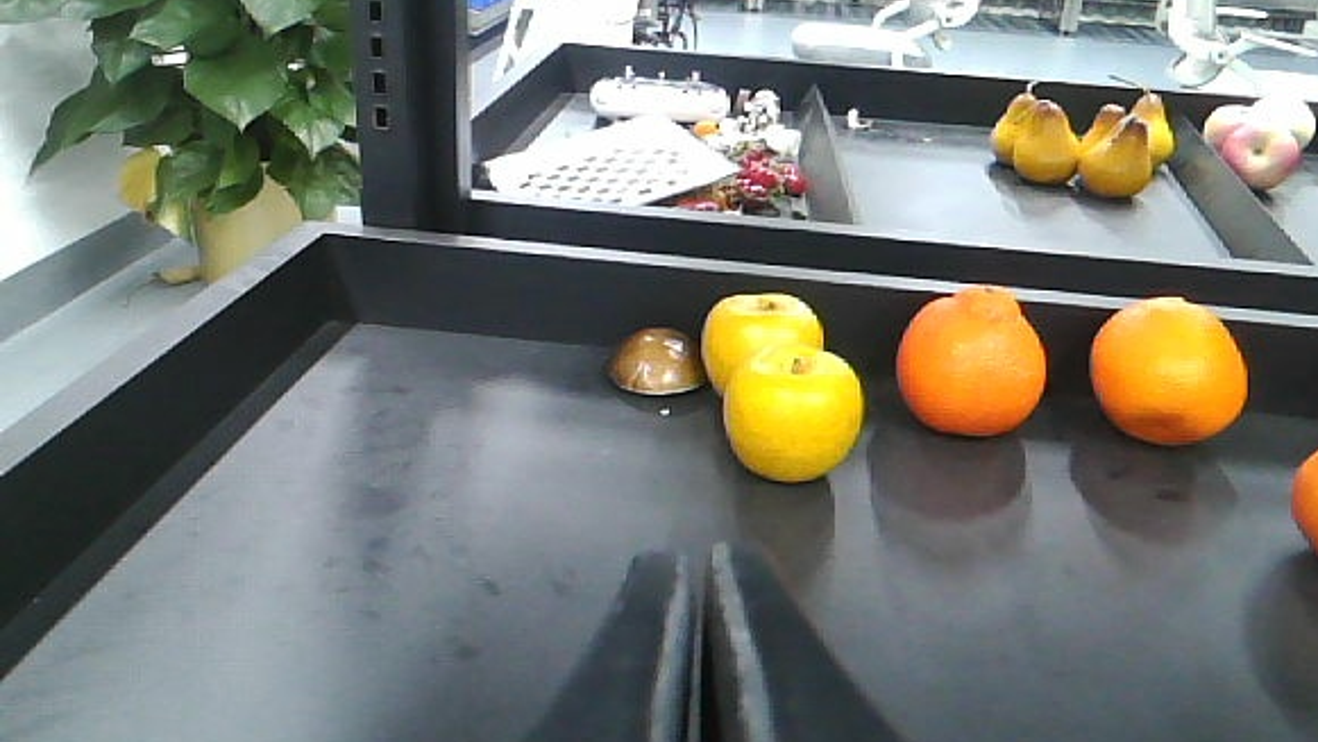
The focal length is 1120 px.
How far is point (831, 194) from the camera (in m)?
1.132
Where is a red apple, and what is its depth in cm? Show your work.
Location: (1262, 153)
Edge pixels: (1239, 127), (1287, 175)
Span in the image = √((1287 − 1239)² + (175 − 127)²) = 68 px
True span ≈ 8.6 cm
Depth = focal length × true span / span in the image = 1120 × 8.6 / 68 = 141.6 cm
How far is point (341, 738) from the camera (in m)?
0.465
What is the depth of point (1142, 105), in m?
1.389
